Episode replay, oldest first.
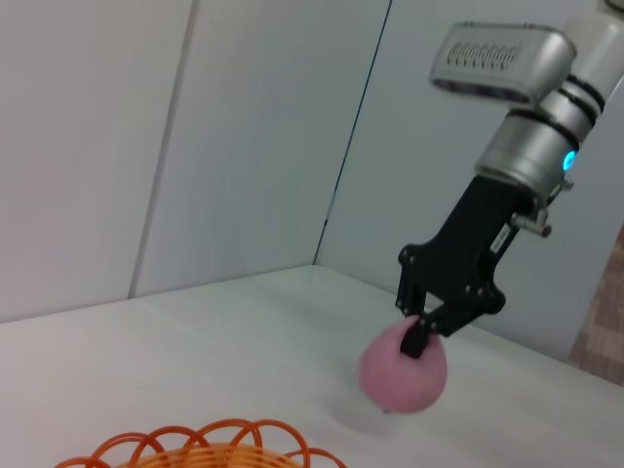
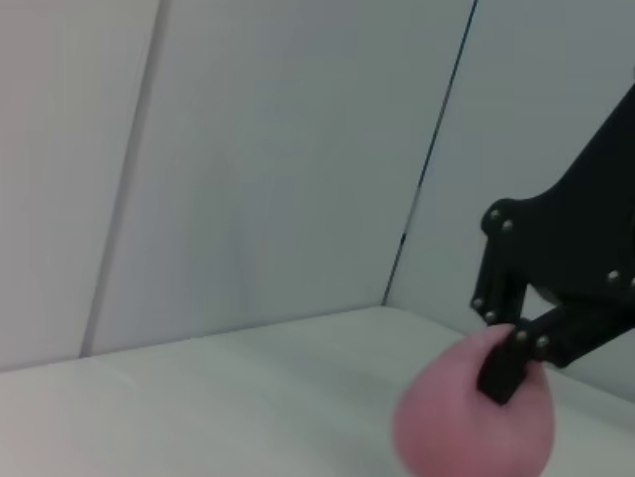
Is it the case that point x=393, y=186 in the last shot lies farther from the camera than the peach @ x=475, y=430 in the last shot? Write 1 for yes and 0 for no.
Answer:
1
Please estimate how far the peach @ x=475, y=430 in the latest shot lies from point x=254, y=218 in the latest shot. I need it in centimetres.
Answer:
Approximately 35.0 cm
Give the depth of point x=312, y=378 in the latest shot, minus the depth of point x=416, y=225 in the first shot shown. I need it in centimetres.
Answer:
-20.5 cm
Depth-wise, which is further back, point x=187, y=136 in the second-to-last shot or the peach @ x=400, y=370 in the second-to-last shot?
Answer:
Point x=187, y=136 in the second-to-last shot
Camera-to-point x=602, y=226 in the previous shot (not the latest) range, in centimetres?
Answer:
Approximately 78.6 cm
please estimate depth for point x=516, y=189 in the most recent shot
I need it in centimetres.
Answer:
Approximately 89.2 cm
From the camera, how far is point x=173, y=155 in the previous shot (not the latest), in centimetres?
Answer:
Approximately 57.5 cm
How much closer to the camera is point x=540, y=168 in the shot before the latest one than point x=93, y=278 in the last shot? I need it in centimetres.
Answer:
19.4 cm
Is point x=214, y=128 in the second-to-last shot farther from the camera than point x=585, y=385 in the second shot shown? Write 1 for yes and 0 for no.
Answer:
0
